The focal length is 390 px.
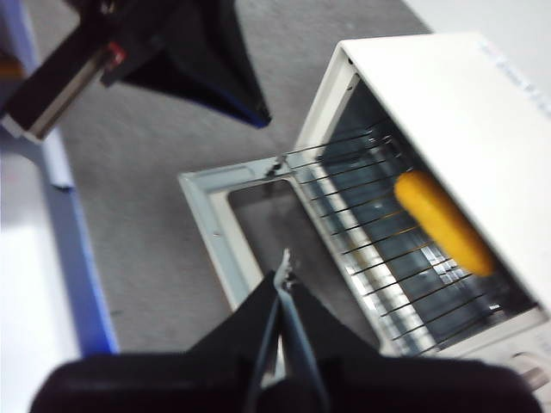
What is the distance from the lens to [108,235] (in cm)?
42.3

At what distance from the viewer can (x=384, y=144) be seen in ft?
1.740

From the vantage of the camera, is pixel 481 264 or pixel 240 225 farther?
pixel 240 225

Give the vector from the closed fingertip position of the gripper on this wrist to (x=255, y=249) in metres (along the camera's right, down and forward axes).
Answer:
(-0.032, 0.026, 0.326)

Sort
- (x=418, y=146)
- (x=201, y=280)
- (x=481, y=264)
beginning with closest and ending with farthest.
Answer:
(x=418, y=146) → (x=481, y=264) → (x=201, y=280)

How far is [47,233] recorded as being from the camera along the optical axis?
1.335 feet

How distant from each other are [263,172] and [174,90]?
26.4cm

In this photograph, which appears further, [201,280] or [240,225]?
[240,225]

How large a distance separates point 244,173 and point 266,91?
20.3cm

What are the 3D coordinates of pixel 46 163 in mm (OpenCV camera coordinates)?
(-271, -48, 450)

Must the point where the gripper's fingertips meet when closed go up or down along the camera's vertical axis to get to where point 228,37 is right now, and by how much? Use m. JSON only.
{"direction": "up", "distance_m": 0.112}

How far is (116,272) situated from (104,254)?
0.081 feet

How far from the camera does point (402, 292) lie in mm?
455

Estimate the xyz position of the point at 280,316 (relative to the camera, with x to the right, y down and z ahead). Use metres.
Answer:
(-0.001, 0.032, 0.110)

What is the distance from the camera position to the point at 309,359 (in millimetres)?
80

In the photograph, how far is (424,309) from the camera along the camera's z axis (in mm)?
452

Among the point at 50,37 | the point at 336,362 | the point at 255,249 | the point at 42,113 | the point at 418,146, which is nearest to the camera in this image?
the point at 336,362

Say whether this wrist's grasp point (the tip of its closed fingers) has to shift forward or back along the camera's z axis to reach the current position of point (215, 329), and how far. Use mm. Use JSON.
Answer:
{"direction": "back", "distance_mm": 46}

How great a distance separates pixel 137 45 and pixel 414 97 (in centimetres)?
25.5

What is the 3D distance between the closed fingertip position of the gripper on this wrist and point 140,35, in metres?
0.137

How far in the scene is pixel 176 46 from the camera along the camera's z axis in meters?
0.189

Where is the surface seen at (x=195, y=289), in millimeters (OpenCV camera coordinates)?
(-93, 90, 414)

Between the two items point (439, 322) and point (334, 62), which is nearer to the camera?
point (334, 62)

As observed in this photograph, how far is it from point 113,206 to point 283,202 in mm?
204

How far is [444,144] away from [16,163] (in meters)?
0.451

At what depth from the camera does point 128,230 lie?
0.432 metres

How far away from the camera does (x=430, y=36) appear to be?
1.412ft
